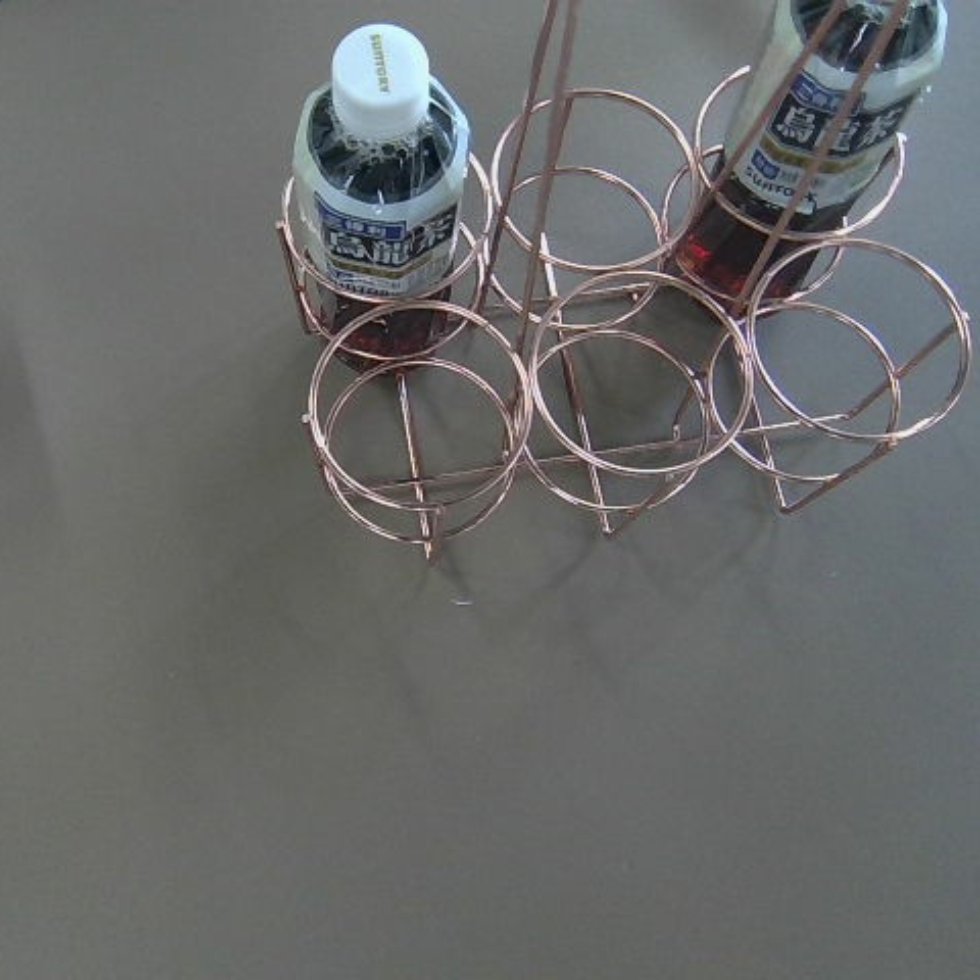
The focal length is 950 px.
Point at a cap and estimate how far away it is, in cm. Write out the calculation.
Location: (378, 66)
Opposite edges: (331, 81), (429, 81)
Size in the image = 429 − 331 = 98 px
True size ≈ 3.0 cm
Depth = focal length × true size ÷ size in the image = 950 × 3.0 ÷ 98 = 29.1 cm
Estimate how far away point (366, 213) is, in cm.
32.1
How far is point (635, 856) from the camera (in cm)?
42.8
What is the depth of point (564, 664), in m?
0.451
